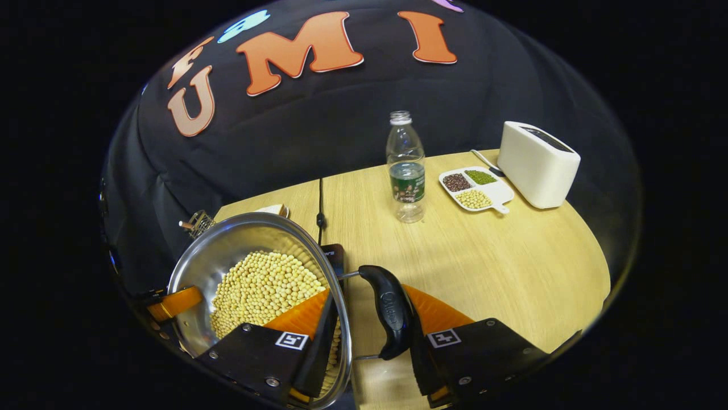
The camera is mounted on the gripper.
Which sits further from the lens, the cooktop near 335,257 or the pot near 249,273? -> cooktop
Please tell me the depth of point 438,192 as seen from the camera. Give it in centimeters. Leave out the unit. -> 39.7
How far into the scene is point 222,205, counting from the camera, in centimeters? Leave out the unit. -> 65.7
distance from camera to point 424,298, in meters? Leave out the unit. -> 0.109
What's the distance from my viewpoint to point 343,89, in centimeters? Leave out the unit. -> 40.9
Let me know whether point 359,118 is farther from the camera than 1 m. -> no
